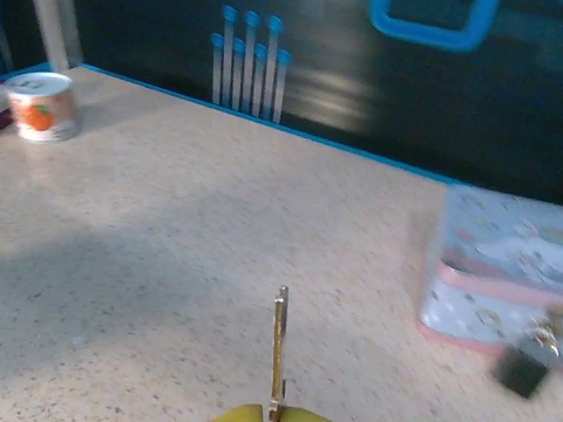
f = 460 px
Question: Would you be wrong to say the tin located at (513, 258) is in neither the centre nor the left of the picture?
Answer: no

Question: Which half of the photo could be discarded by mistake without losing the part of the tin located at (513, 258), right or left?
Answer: left

